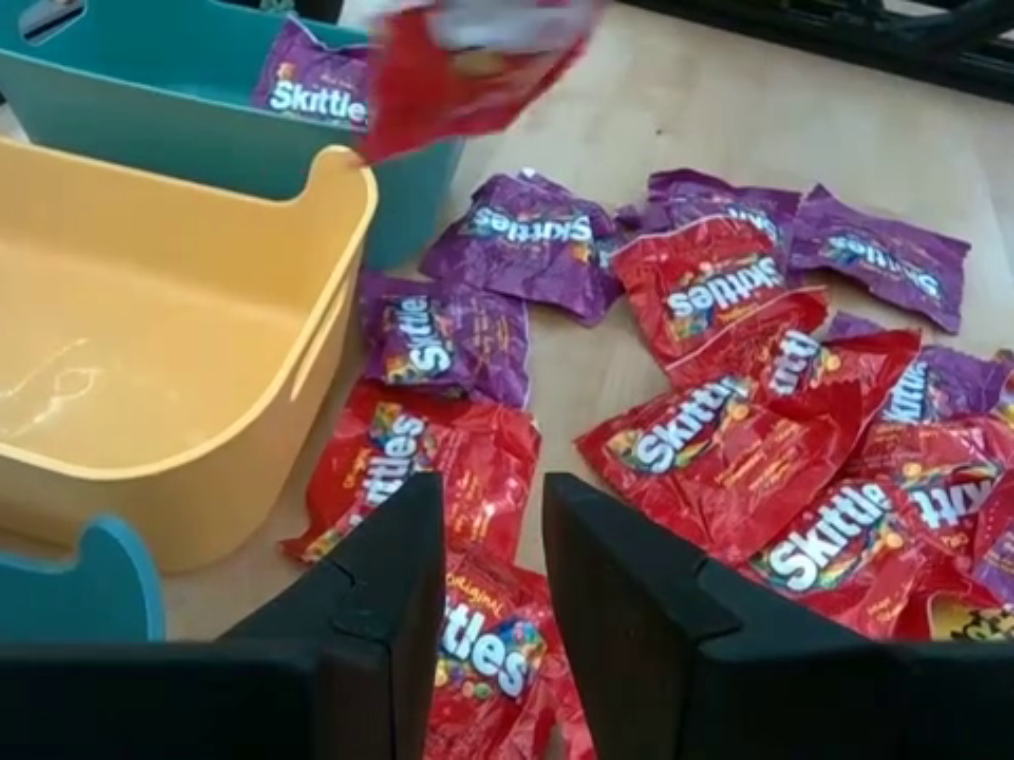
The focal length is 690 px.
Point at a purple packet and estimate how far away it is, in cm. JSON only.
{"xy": [896, 256], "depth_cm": 34.4}
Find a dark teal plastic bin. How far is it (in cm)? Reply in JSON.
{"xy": [127, 91], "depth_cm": 24.6}
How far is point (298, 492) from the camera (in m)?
0.229
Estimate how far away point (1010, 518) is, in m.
0.229
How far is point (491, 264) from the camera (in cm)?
30.8
